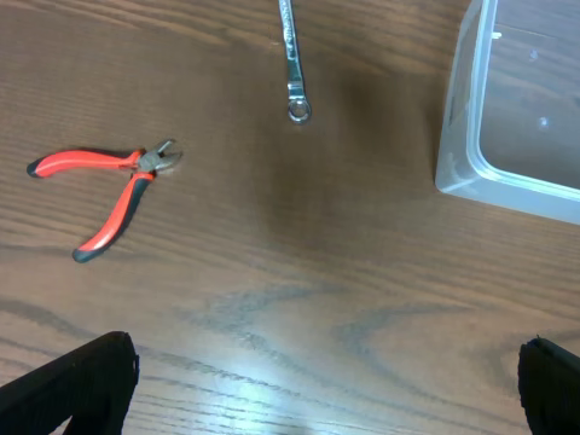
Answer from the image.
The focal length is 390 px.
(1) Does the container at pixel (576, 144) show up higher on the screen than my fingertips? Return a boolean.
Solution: True
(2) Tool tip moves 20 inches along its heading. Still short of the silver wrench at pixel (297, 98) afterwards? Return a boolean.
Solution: False
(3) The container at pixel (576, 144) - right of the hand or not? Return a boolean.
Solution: True
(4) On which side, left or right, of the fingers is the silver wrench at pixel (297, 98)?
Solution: left
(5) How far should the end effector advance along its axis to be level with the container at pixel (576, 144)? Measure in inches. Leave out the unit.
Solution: 10.0
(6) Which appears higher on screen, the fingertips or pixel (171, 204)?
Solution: Pixel (171, 204)
